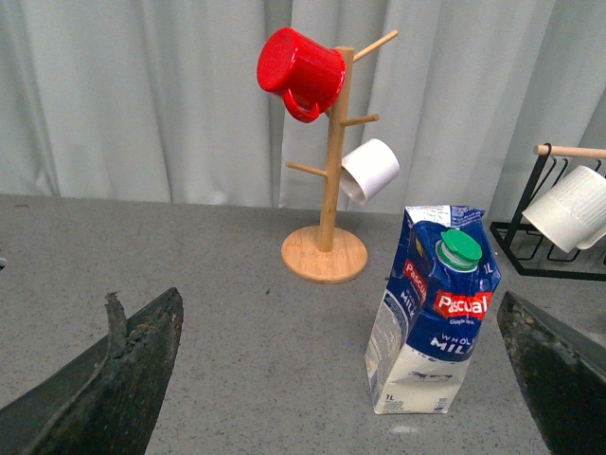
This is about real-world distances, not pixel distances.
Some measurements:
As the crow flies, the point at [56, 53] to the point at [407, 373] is 63.4 cm.
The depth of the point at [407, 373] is 32.7 cm.
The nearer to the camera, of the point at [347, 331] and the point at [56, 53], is the point at [347, 331].
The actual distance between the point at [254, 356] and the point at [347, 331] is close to 11.7 cm.
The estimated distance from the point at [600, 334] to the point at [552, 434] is 53.2 cm.
